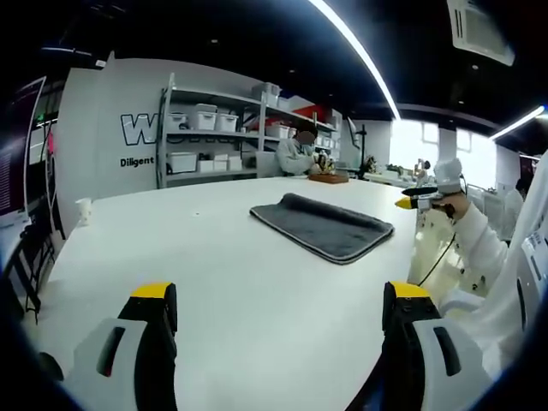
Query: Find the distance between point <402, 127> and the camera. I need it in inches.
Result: 182.2 in
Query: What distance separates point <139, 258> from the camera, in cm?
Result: 27.9 cm
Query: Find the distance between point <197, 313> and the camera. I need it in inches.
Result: 7.5 in
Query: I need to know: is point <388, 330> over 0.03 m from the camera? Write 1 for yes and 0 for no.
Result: 1
